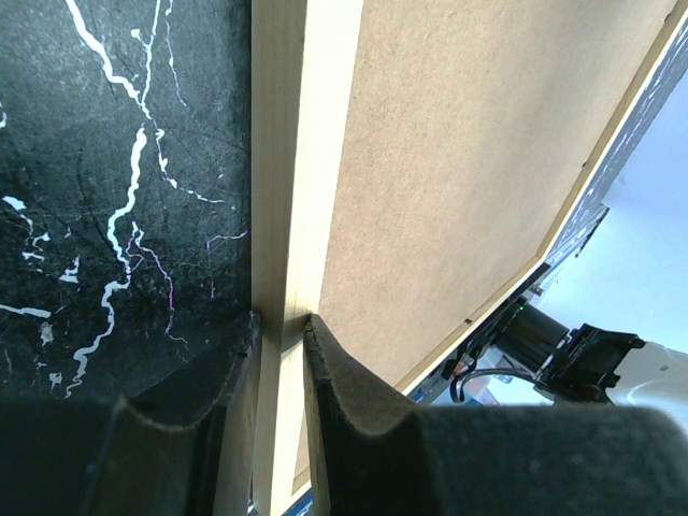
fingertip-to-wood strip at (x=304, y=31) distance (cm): 9
